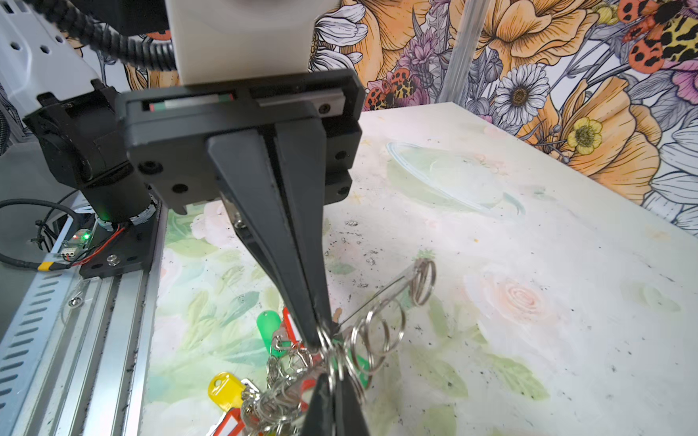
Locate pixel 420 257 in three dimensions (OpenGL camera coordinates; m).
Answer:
(0.088, -0.048, -0.338)

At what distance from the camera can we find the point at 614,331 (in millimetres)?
287

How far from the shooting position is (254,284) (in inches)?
11.53

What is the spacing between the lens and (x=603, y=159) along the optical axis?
53.3 cm

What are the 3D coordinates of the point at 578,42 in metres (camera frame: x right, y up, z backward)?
(0.424, 0.304, -0.547)

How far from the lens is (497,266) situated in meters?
0.342

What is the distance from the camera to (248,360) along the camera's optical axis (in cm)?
23.2

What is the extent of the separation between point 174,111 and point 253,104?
2.9 centimetres

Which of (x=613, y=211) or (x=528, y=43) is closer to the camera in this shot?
(x=613, y=211)

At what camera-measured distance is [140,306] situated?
0.271 metres

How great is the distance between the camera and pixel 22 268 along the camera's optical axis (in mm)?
282

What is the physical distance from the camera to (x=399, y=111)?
705 mm

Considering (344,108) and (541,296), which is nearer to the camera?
(344,108)

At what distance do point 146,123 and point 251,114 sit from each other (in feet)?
0.121

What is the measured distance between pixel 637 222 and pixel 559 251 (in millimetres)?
171

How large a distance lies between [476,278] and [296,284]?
287mm

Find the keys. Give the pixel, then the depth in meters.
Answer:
(224, 434), 0.187 meters

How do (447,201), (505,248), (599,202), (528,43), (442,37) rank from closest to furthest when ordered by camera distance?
(505,248) < (447,201) < (599,202) < (528,43) < (442,37)
